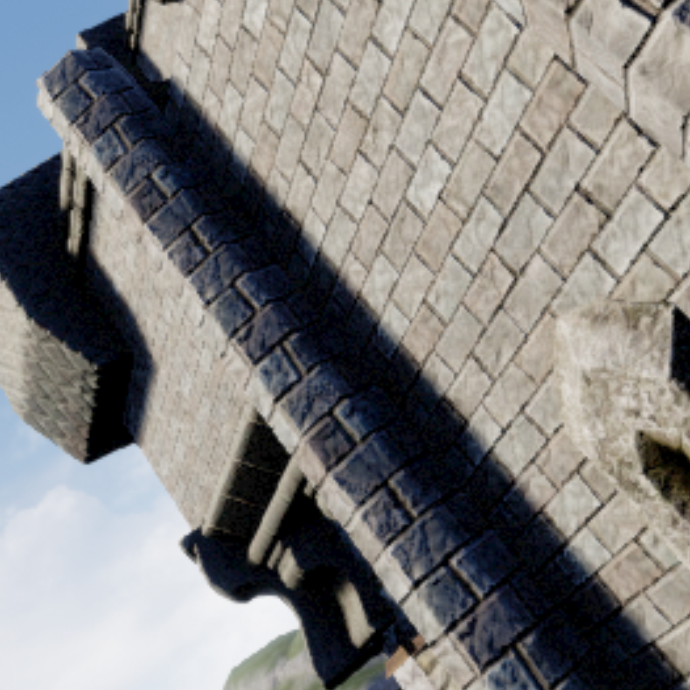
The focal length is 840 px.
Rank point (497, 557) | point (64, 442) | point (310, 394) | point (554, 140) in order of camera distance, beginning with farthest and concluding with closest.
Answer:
point (64, 442), point (310, 394), point (497, 557), point (554, 140)

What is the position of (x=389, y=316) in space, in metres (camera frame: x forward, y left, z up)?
(4.54, -0.25, 0.17)

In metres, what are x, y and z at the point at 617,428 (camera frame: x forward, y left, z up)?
(3.40, -1.12, -0.33)

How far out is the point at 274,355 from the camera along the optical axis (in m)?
4.74

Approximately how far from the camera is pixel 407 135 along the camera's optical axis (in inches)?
155

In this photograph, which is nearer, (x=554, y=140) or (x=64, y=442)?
(x=554, y=140)

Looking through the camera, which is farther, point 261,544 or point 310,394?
point 261,544

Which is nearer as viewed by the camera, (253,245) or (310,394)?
(310,394)

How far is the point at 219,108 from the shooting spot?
5.14 metres

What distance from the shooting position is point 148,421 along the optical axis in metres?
6.52

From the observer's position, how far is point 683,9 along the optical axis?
2.19 metres

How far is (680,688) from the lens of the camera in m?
3.84

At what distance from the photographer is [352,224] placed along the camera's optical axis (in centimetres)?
451

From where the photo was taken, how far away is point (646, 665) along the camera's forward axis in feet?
13.0

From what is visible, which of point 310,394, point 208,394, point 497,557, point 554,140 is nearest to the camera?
point 554,140

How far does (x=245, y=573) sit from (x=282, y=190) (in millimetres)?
2771

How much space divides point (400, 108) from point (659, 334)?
5.35 ft

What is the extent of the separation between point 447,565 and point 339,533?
1.76 meters

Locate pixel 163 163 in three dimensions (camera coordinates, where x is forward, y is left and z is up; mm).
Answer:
(5269, 1125, 1153)

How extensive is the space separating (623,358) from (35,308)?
14.8 ft

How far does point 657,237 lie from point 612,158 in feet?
1.14

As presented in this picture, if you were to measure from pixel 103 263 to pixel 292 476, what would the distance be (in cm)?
222

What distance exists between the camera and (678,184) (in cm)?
295
